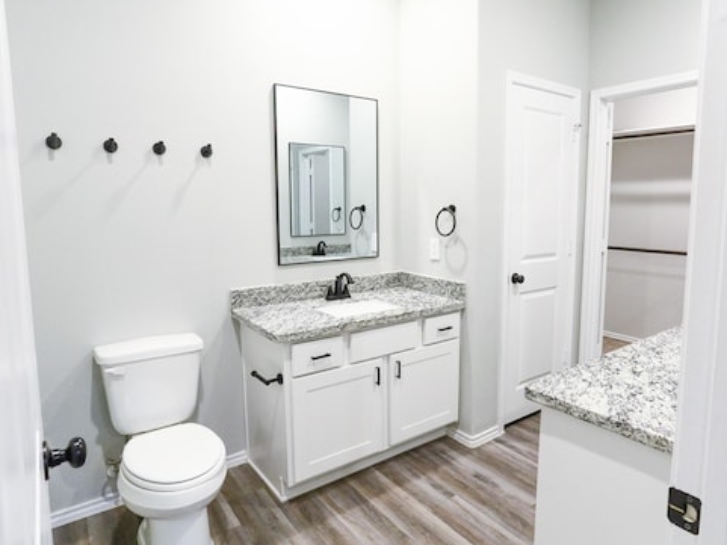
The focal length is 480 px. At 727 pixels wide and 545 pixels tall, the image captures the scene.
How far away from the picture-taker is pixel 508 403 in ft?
9.56

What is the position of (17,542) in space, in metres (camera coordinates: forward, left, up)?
(0.41, 0.27, -0.21)

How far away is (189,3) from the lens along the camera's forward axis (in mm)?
2249

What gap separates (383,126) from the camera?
2.92m

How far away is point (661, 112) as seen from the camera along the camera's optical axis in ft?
12.7

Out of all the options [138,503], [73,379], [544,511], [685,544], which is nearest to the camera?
[685,544]

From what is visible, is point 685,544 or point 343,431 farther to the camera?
point 343,431

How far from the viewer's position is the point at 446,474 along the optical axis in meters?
2.44

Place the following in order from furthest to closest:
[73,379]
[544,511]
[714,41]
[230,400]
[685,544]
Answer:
[230,400], [73,379], [544,511], [685,544], [714,41]

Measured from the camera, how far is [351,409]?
2339 millimetres

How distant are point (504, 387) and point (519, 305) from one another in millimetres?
502

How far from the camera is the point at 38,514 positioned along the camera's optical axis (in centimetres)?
69

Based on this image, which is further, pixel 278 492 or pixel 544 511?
pixel 278 492

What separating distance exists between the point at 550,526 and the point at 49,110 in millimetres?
2341

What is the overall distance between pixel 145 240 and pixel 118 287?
0.24 metres

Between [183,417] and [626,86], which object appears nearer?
[183,417]

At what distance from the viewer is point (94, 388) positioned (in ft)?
7.28

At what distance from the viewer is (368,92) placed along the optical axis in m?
2.82

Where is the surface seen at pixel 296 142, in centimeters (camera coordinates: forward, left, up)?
(260, 35, 71)

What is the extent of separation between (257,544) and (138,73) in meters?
2.07

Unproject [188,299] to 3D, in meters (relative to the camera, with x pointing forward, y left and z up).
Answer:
(2.39, 0.84, -0.13)

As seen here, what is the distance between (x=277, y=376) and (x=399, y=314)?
0.65 m

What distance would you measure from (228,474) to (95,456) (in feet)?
2.03
